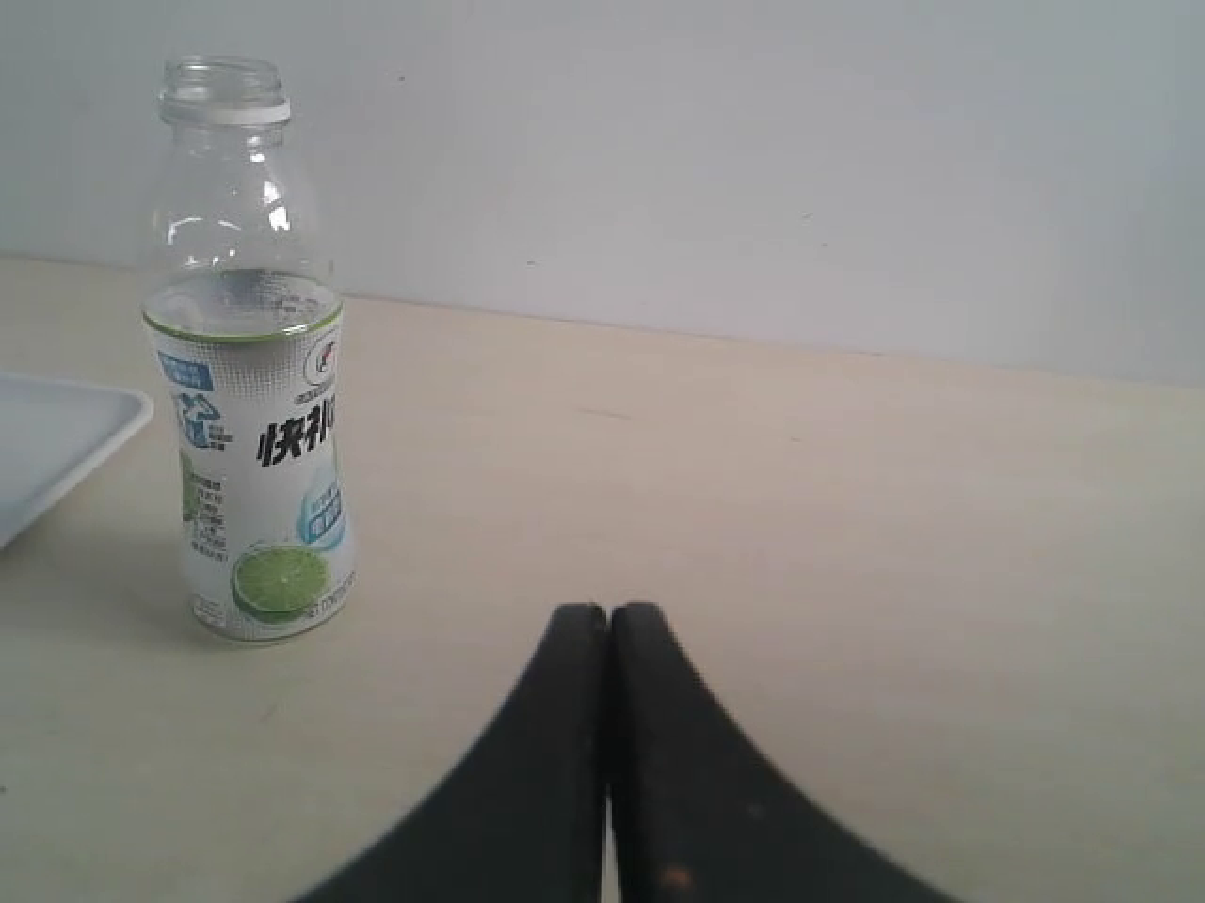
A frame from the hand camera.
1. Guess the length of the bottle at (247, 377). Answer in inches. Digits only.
8.8
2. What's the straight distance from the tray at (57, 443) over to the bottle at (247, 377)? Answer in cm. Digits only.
24.4
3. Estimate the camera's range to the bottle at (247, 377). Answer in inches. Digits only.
13.1
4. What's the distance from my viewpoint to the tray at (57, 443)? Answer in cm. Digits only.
50.6
